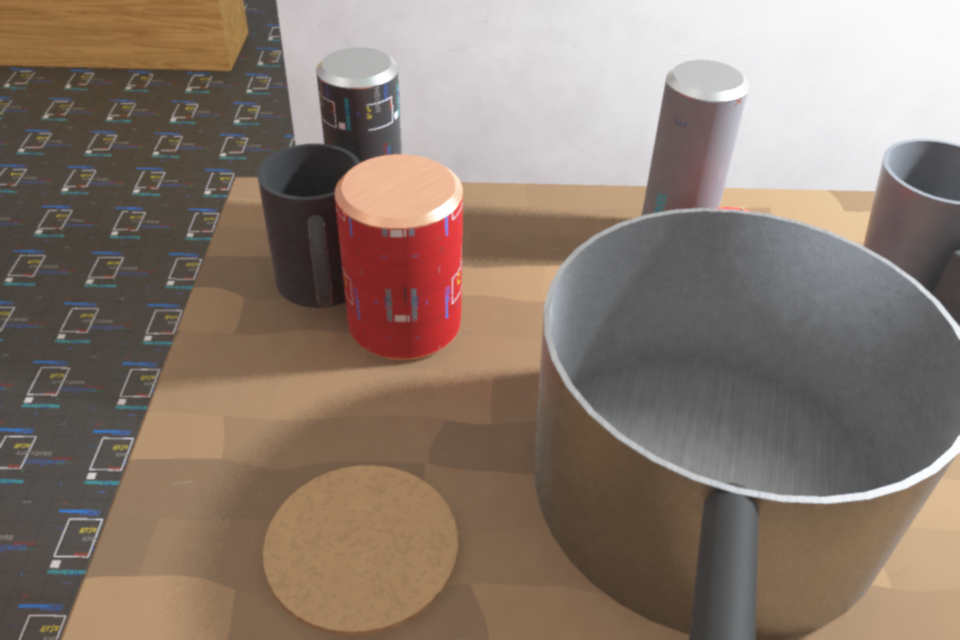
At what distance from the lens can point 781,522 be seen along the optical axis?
0.356m

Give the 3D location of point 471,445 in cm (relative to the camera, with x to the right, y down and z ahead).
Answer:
(-0.5, 7.3, 51.2)

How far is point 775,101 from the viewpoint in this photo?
3.193ft

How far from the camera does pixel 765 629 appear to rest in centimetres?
41.7

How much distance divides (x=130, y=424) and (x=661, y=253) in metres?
1.254

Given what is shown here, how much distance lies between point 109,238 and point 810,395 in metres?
1.709

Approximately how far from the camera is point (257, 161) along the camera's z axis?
2.146 m

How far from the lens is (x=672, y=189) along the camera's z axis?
1.984 feet

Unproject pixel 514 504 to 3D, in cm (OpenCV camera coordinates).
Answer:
(1.9, 10.0, 48.2)

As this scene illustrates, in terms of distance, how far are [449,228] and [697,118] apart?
183 millimetres

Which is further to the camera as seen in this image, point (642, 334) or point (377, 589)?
point (642, 334)

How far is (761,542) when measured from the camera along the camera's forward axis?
0.367 m

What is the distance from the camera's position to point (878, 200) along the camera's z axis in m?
0.585

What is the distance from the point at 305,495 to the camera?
47.8 centimetres

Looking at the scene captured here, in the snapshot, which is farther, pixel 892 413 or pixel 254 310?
pixel 254 310

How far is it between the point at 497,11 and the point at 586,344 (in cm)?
50.9
